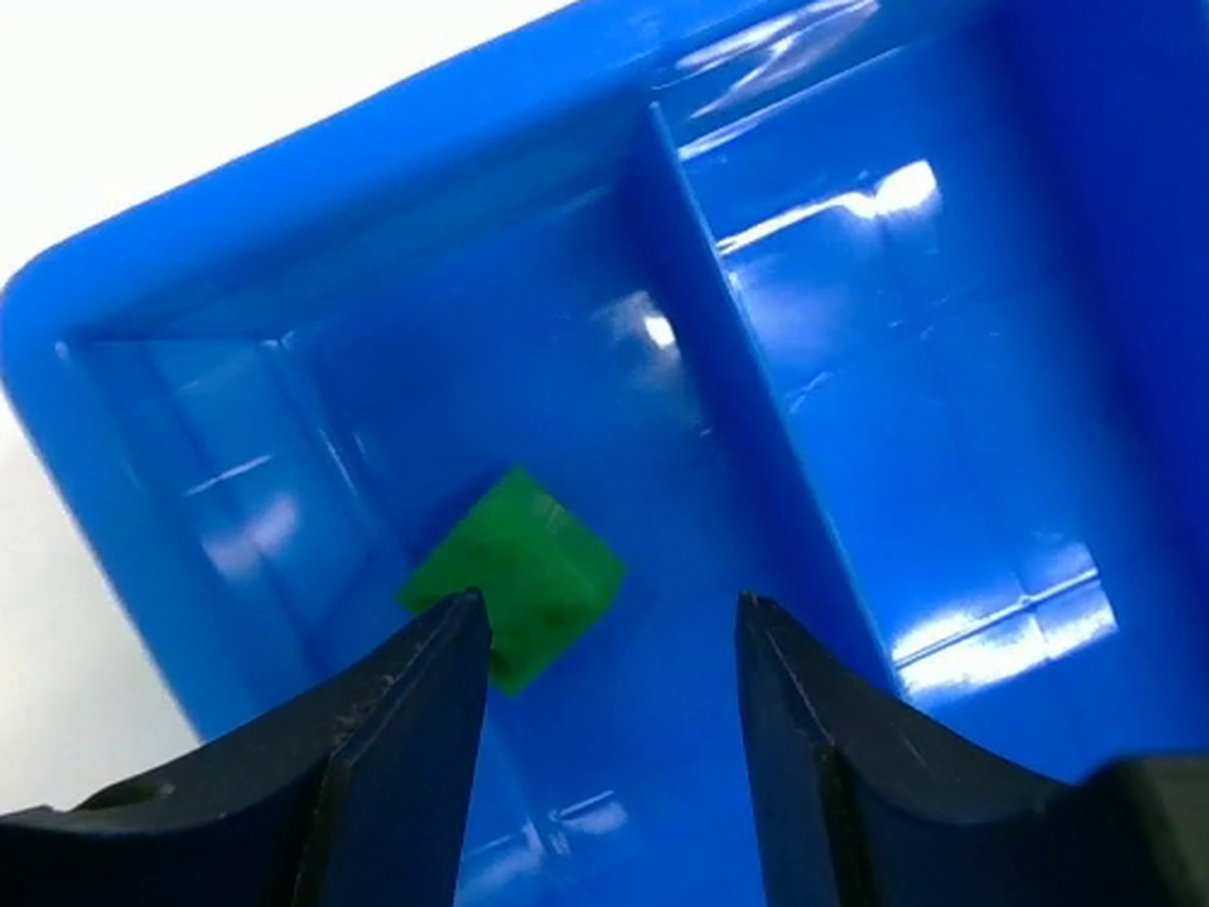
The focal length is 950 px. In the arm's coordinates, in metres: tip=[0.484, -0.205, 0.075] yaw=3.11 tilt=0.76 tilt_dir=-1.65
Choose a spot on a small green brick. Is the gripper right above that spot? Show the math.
Small green brick: pixel (548, 577)
Spot straight below the gripper: (607, 571)
Error right in the image ~ -0.011 m
Error up in the image ~ 0.001 m
Image right, in the arm's axes = (cos(yaw), sin(yaw)) = (cos(3.11), sin(3.11)) = (-1.000, 0.032)
Image up, in the arm's axes = (-sin(yaw), cos(yaw)) = (-0.032, -1.000)
Move = error right * image right + error up * image up = -0.011 * (-1.000, 0.032) + 0.001 * (-0.032, -1.000) = (0.011, -0.001) m
Goal = tip + move = (0.484, -0.205) + (0.011, -0.001) = (0.495, -0.206) m
Distance to move = sqrt(0.011**2 + (-0.001)**2) = 0.011 m
Lined up (within 0.02 m)? 0.011 < 0.02, so yes
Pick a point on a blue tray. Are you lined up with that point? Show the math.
Blue tray: pixel (935, 278)
Spot straight below the gripper: (607, 571)
Error right in the image ~ 0.070 m
Error up in the image ~ 0.058 m
Image right, in the arm's axes = (cos(yaw), sin(yaw)) = (cos(3.11), sin(3.11)) = (-1.000, 0.032)
Image up, in the arm's axes = (-sin(yaw), cos(yaw)) = (-0.032, -1.000)
Move = error right * image right + error up * image up = 0.070 * (-1.000, 0.032) + 0.058 * (-0.032, -1.000) = (-0.072, -0.056) m
Goal = tip + move = (0.484, -0.205) + (-0.072, -0.056) = (0.412, -0.261) m
Distance to move = sqrt((-0.072)**2 + (-0.056)**2) = 0.091 m
Lined up (within 0.02 m)? 0.091 >= 0.02, so no
